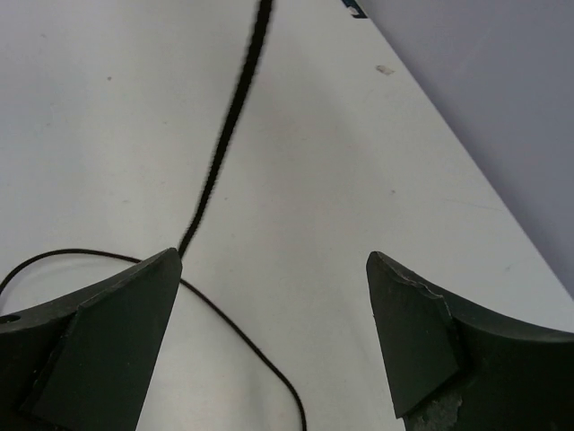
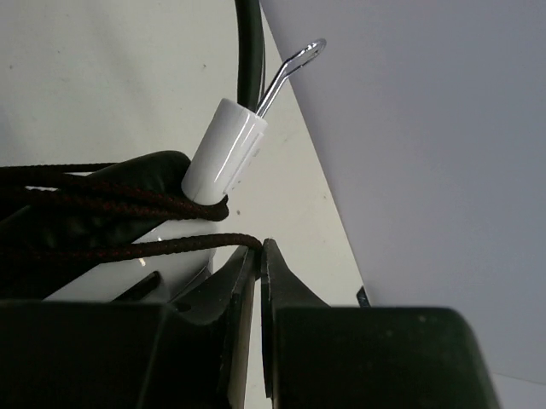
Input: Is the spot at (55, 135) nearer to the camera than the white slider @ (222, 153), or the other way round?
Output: The white slider @ (222, 153).
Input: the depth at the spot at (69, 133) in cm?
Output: 32.9 centimeters.
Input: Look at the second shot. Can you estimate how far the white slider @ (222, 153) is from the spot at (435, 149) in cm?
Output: 45.6 centimeters.
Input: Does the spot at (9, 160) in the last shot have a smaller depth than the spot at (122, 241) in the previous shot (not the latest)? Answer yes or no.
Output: Yes.
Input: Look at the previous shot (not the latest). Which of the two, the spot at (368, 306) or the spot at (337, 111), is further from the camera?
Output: The spot at (337, 111).
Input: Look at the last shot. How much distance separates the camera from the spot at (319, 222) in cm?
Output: 57.3 centimeters.
